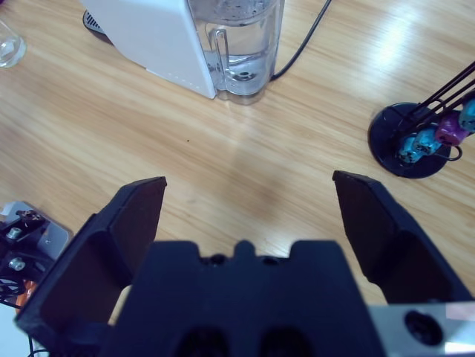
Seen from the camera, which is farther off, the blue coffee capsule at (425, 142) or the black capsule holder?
The black capsule holder is deeper.
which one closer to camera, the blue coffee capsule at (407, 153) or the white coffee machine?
The white coffee machine is closest.
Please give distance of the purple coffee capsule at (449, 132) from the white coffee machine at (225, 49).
Straight line: 24 cm.
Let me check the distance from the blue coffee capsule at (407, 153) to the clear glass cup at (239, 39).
Roughly 24 cm in a straight line.
